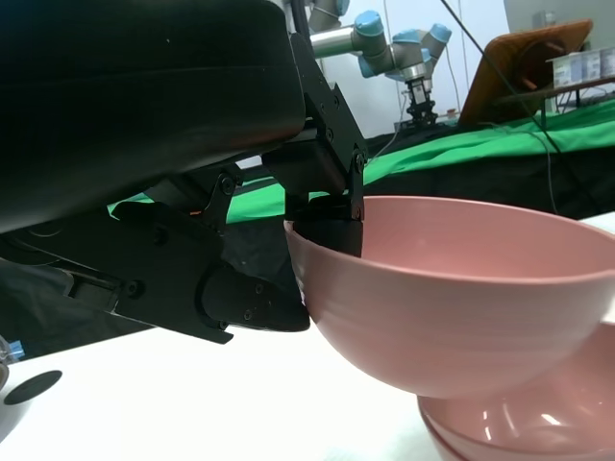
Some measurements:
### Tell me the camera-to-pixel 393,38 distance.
115.0 cm

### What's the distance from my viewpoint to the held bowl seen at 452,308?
10.0 cm

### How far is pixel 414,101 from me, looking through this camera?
120.8 cm

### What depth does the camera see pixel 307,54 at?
10.1 cm

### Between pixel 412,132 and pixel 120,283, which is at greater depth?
Pixel 412,132

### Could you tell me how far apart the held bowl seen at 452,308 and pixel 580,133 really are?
89.8 cm

